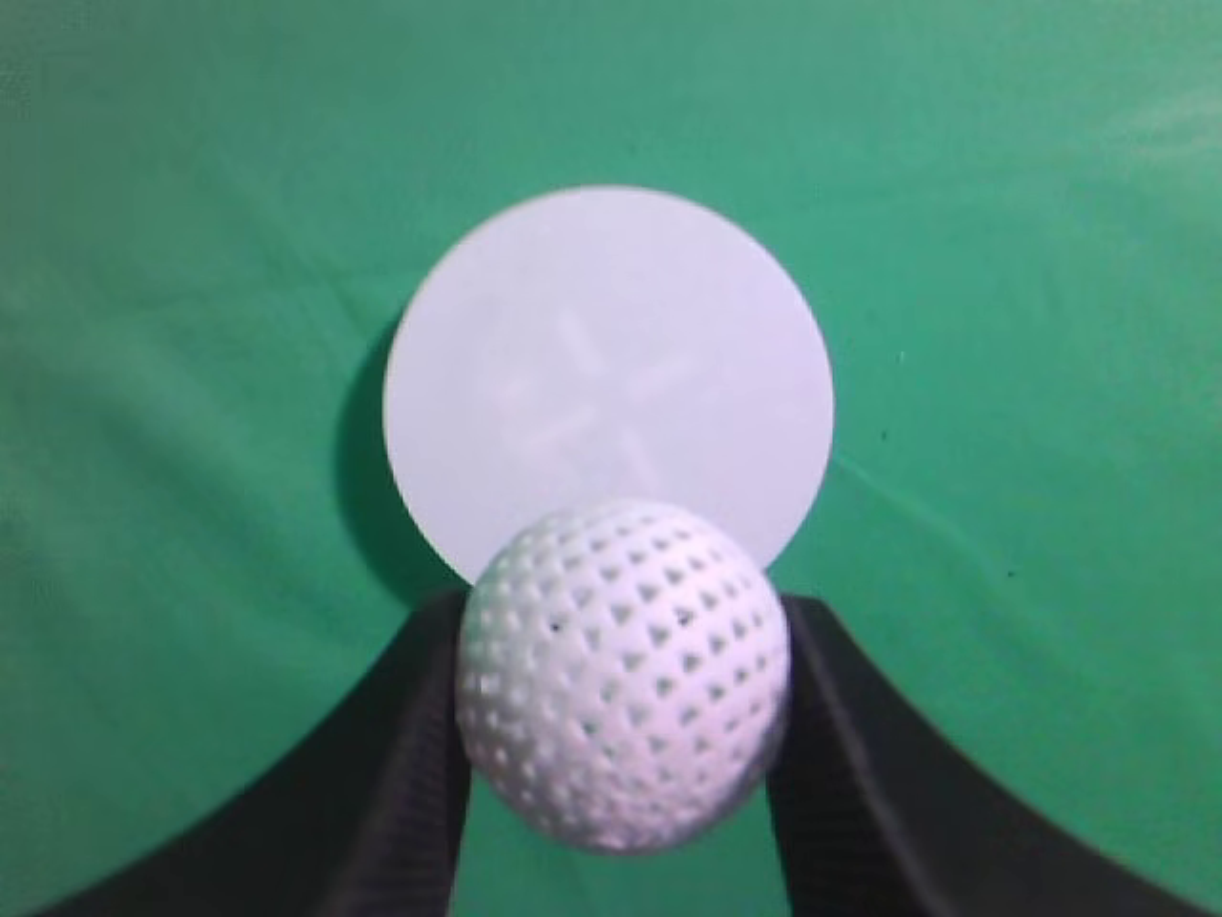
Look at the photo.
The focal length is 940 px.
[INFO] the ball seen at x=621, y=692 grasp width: 3.5 cm
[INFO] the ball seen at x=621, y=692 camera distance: 9.0 cm
